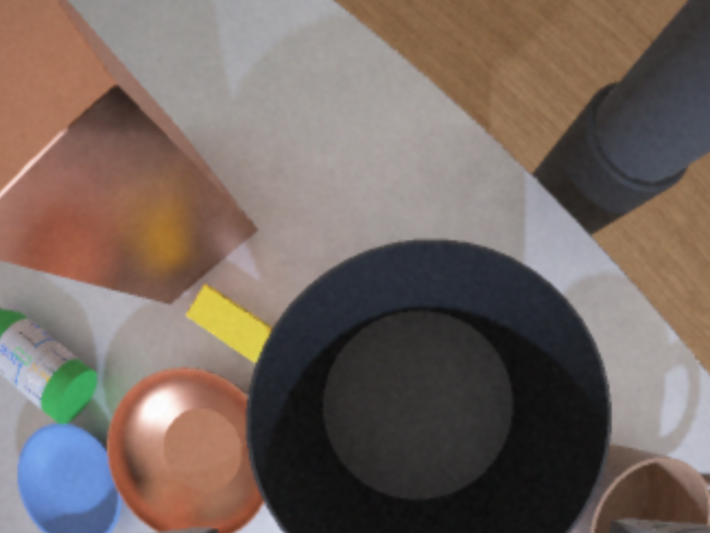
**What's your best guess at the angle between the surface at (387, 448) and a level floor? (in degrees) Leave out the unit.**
0

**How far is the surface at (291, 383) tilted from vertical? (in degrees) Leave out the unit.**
12

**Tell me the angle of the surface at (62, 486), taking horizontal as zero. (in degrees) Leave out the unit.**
1

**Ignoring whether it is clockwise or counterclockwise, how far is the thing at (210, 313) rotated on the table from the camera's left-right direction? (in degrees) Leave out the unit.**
33

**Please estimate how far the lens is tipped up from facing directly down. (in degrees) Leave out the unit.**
10

